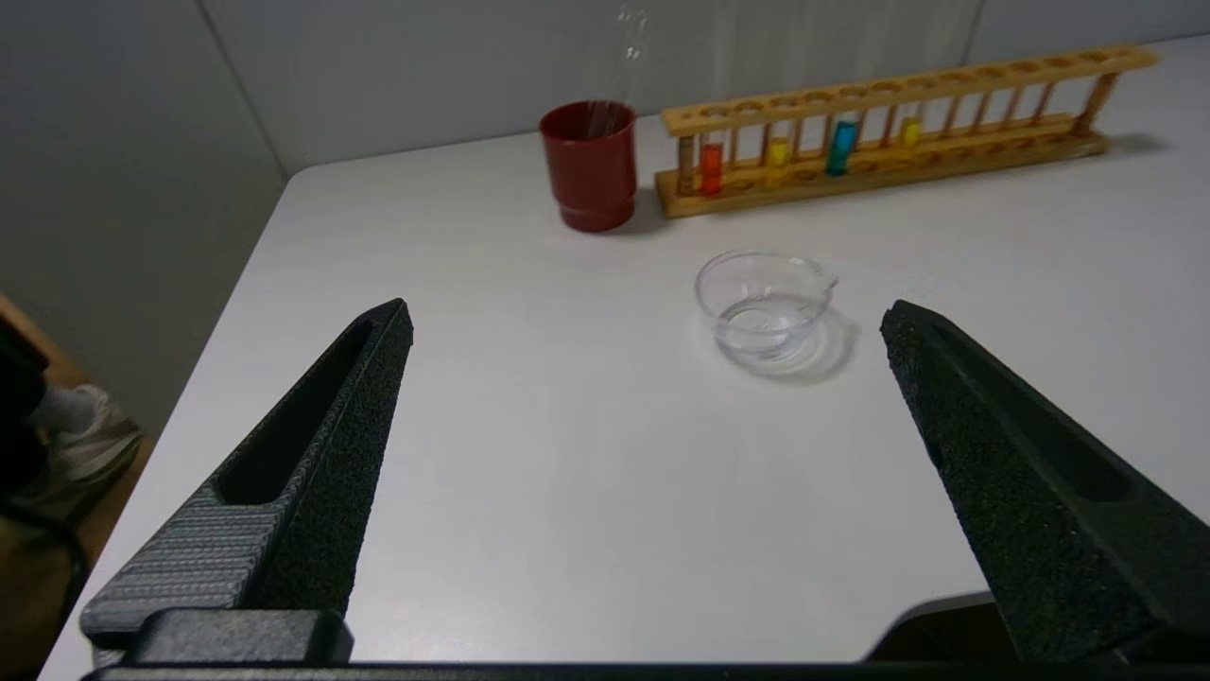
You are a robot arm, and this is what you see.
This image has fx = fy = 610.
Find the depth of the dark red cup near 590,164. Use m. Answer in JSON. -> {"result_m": 0.492}
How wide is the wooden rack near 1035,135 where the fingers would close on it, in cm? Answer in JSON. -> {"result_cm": 9.2}
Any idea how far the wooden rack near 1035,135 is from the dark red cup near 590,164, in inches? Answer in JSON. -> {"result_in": 16.2}
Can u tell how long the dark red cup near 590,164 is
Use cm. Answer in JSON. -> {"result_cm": 11.2}
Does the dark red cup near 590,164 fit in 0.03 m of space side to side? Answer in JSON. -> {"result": false}
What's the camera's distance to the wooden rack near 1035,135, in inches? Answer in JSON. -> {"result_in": 21.7}
